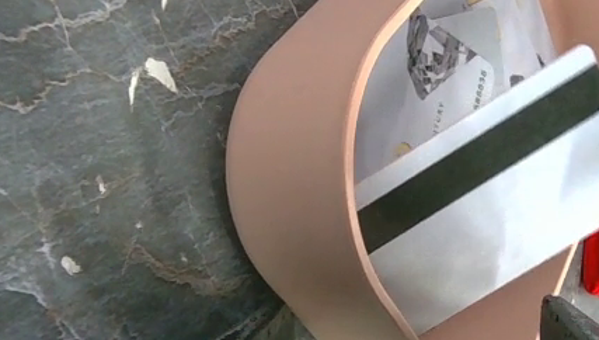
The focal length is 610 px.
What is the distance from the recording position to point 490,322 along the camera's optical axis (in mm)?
163

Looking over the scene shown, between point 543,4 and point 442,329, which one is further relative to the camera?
point 543,4

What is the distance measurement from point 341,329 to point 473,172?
0.155 feet

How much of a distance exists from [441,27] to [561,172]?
0.204ft

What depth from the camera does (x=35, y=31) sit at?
120mm

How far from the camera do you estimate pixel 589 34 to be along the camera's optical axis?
230 millimetres

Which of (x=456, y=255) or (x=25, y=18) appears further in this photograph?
(x=456, y=255)

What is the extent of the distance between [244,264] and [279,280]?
1.6 cm

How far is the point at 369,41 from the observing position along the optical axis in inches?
4.54

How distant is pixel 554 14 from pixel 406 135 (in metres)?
0.112

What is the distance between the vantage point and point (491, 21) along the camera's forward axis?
0.644 feet

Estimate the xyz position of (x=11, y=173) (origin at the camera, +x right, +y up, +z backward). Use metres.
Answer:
(-0.048, -0.001, -0.116)

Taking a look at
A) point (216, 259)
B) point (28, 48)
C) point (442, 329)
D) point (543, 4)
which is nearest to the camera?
point (28, 48)

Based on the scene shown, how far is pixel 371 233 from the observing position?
144 mm

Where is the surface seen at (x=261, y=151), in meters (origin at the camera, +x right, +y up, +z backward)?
(-0.007, 0.004, -0.126)

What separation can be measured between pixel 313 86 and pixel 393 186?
34 mm

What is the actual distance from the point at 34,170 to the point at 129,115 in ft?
0.068

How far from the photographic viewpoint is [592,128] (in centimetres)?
13.2

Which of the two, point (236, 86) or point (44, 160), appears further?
point (236, 86)

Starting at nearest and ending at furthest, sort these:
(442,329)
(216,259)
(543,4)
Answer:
(216,259) < (442,329) < (543,4)

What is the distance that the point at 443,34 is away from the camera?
180mm

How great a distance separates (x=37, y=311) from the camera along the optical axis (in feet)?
0.383

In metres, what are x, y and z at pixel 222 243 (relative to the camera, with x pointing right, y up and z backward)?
(-0.017, -0.017, -0.144)
